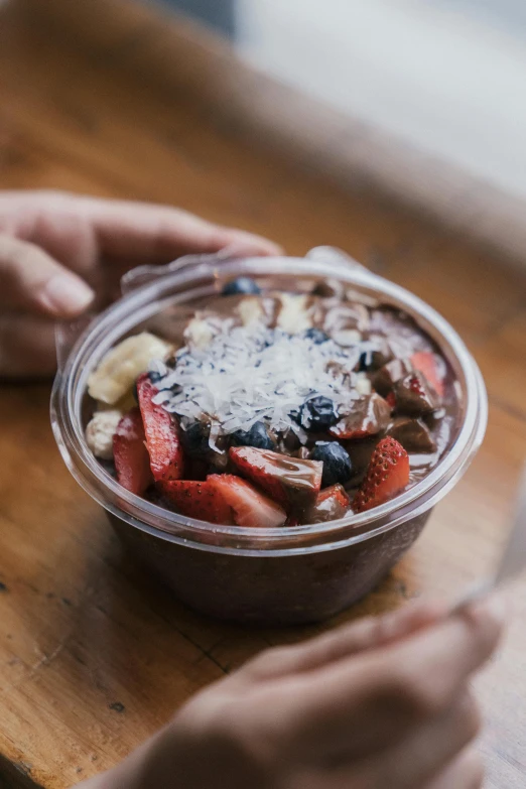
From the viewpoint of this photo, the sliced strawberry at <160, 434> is 46.3 centimetres away.
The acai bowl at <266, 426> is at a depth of 46.2 centimetres.
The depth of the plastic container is 43.6 centimetres.
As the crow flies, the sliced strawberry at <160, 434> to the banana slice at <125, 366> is 4.5 centimetres.
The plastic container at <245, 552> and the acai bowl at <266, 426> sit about 4.8 centimetres from each other.
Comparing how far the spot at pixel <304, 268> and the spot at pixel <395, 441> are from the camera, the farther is the spot at pixel <304, 268>.
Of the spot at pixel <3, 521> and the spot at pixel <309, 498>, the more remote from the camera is the spot at pixel <3, 521>.
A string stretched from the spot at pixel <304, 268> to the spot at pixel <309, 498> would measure 14.0 centimetres.
